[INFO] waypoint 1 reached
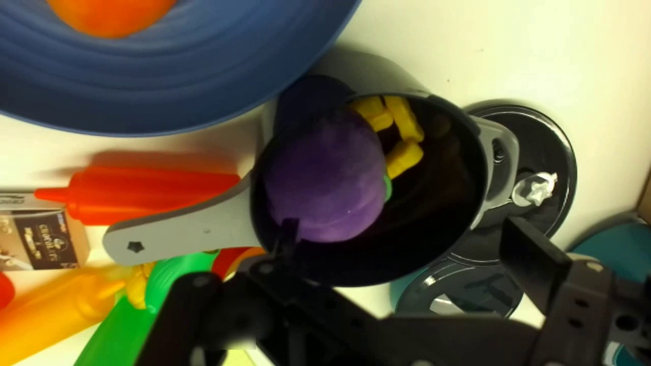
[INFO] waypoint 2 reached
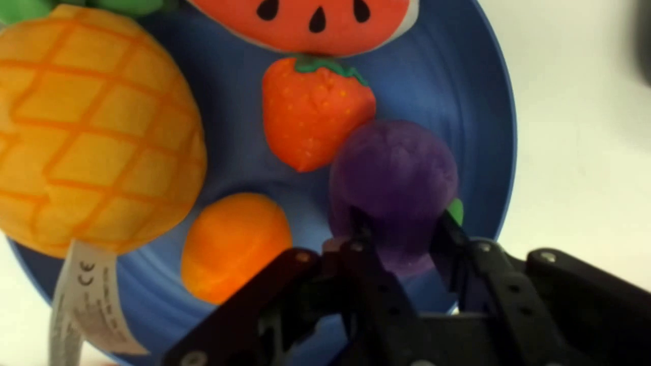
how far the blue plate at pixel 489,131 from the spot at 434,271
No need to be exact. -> 88mm
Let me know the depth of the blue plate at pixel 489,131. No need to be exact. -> 214mm
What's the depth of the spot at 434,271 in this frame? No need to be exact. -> 224mm
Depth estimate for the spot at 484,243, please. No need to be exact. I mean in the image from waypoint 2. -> 128mm
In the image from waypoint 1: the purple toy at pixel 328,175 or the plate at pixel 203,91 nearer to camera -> the purple toy
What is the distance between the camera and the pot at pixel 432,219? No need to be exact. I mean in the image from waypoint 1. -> 231mm
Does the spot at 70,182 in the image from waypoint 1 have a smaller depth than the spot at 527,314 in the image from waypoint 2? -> no
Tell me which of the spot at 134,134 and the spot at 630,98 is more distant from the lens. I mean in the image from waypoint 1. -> the spot at 630,98
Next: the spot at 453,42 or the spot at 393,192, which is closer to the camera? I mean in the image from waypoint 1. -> the spot at 453,42
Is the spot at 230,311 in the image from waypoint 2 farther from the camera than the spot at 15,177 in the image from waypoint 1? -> no
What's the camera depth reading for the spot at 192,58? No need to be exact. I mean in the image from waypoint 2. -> 196mm
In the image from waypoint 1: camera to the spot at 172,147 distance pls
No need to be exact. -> 234mm
